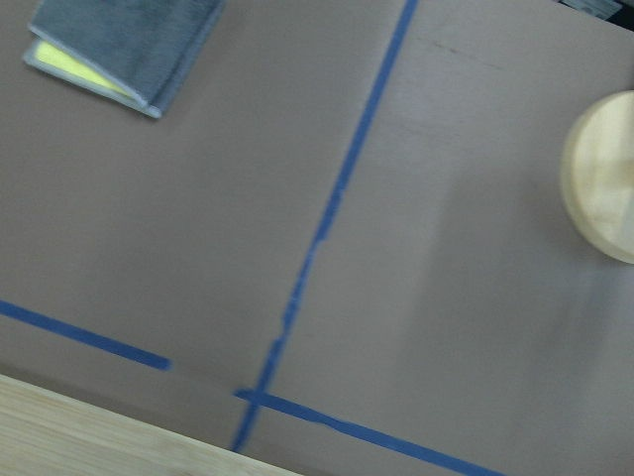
- the depth at pixel (16, 452)?
- about 324 mm
- Depth estimate for pixel (445, 202), please.
- about 380 mm
- Please verify whether the lens is less than 170 mm from pixel (558, 79). Yes or no?
- no
- I want to know how far pixel (464, 368) is from the camera.
- about 367 mm
